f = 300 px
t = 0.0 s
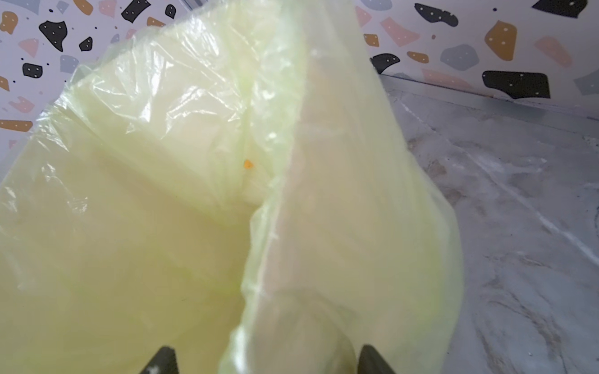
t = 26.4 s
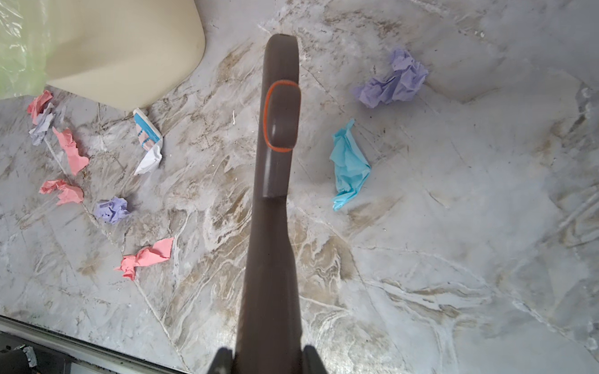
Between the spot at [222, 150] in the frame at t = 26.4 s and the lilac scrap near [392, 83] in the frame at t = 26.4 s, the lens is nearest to the lilac scrap near [392, 83] in the frame at t = 26.4 s.
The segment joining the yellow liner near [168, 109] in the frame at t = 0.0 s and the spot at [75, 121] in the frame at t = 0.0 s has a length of 6.8 centimeters.
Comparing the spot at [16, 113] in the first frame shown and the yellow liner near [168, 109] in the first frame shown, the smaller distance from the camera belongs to the yellow liner near [168, 109] in the first frame shown.
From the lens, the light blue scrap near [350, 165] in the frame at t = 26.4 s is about 32.2 centimeters away.
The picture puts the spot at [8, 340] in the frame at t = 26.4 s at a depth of 47.6 centimeters.
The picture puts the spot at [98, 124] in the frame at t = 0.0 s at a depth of 18.3 centimeters.
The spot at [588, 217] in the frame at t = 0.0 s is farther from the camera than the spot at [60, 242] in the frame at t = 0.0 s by 7.8 centimeters.
